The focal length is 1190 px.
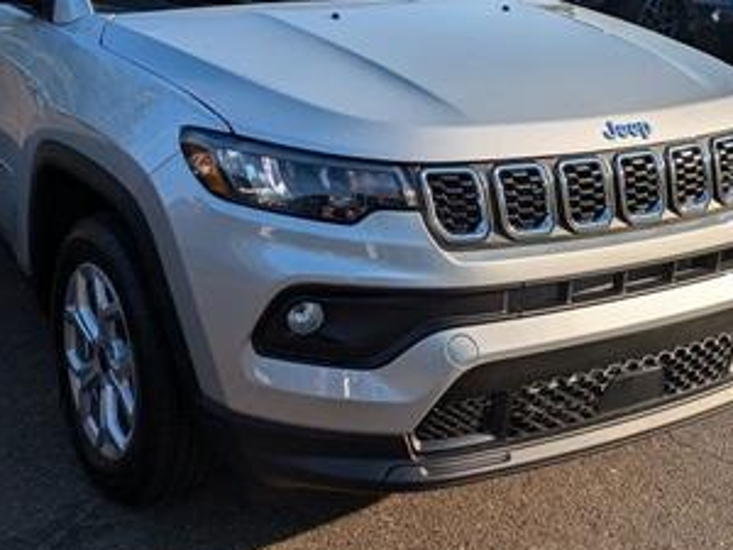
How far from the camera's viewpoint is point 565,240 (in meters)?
2.76

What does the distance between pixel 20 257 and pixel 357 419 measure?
5.49 ft

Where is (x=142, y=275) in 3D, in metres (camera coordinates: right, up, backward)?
(-0.57, 0.00, -3.02)

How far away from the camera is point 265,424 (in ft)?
8.96

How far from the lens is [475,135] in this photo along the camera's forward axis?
267 centimetres

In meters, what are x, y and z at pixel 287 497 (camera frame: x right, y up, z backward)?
(-0.23, -0.62, -3.42)

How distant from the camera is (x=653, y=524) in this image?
11.3 ft

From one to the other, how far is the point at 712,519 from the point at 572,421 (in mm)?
833

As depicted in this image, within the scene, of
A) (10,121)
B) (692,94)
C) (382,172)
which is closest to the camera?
(382,172)

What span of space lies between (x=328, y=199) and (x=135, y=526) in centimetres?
123

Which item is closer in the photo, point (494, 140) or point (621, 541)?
point (494, 140)

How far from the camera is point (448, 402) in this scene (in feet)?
8.82

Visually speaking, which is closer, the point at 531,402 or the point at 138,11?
the point at 531,402

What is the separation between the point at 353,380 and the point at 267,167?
0.51 meters

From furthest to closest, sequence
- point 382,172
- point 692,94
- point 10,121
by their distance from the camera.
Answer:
1. point 10,121
2. point 692,94
3. point 382,172

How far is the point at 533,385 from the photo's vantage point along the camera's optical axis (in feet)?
9.05

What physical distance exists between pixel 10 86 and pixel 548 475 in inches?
81.8

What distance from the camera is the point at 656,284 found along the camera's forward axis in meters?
2.93

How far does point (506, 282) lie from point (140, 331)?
3.10ft

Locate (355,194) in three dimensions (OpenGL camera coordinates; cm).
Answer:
(-2, 18, -263)

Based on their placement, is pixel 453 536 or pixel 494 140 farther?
pixel 453 536

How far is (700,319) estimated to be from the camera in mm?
2986

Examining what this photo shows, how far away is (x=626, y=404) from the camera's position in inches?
116
